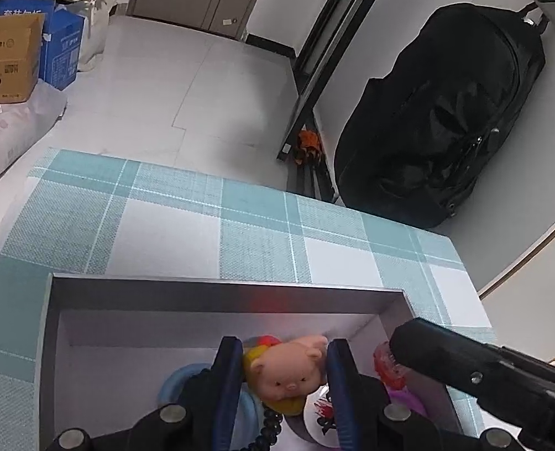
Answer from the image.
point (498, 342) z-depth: 24.7 inches
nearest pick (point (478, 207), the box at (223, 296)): the box at (223, 296)
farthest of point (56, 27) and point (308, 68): point (308, 68)
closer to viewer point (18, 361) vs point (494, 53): point (18, 361)
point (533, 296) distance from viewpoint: 19.2 inches
